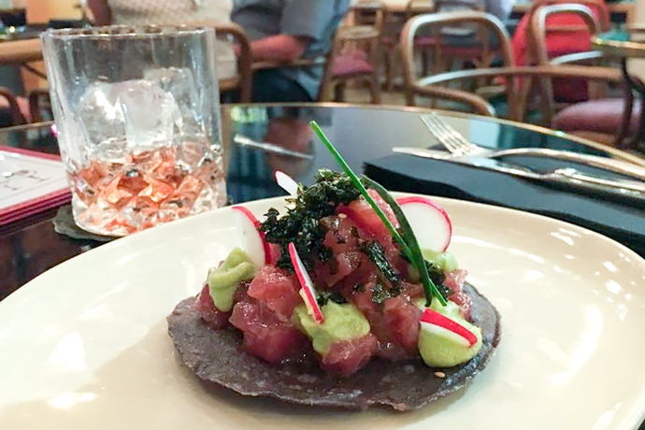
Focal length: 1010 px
depth of the blue corn tortilla
[cm] -> 35.3 centimeters
please estimate depth for the green herb sprig located at (405, 225)
[cm] -> 37.1 centimeters
I'd like to know the width of the drinking glass. [cm] -> 8.2 centimeters
How long is the blue corn tortilla from one end to the other? [cm] -> 10.3 centimeters
What would a ruler say the radish slice located at (306, 286) is, lengthwise? [cm] -> 3.1 centimeters
What would a ruler say the pink drink is, lengthwise? [cm] -> 7.6 centimeters
